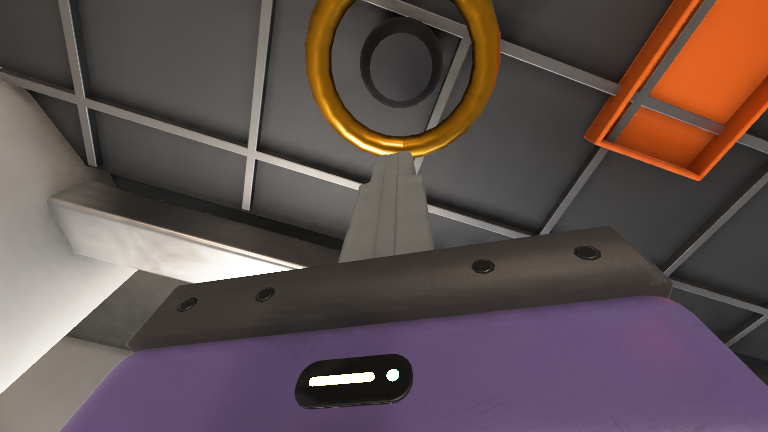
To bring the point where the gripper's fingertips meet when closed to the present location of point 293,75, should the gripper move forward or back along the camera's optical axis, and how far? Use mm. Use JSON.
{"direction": "forward", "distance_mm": 67}

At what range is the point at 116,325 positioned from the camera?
5.383ft

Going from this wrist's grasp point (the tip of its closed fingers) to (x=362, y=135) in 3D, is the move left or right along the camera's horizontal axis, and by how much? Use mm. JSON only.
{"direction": "left", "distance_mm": 21}

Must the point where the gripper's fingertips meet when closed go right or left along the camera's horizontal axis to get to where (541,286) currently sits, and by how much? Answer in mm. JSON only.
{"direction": "right", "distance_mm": 22}

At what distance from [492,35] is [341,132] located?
0.10m

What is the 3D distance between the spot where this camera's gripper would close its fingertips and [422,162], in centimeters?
9.6

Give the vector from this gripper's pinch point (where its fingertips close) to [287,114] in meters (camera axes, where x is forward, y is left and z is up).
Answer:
(0.083, 0.088, 0.060)

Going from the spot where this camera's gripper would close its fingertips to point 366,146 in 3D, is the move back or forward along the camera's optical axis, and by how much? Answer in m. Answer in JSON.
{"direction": "forward", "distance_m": 0.024}

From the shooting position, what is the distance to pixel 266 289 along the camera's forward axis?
7.6 centimetres

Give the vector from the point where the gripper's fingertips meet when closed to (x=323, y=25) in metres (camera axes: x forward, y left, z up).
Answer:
(-0.010, 0.040, 0.079)

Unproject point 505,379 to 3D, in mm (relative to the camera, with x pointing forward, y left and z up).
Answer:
(46, -17, -23)

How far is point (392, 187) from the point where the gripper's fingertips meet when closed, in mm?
47

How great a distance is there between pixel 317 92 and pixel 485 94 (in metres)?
0.10

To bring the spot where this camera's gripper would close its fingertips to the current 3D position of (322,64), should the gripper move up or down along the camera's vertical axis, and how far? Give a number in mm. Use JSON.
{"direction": "up", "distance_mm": 63}

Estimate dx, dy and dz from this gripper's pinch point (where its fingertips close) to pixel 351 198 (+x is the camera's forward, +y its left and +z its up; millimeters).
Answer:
(121, 38, -8)

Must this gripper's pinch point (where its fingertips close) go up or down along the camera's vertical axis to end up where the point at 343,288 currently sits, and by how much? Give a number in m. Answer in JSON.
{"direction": "down", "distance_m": 0.041}

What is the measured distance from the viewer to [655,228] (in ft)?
1.00

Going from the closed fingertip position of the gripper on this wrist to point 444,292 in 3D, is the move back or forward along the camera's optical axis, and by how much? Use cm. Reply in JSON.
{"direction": "back", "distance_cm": 12.0}

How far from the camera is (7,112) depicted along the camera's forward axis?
0.828 ft

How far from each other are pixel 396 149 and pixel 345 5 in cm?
8.4
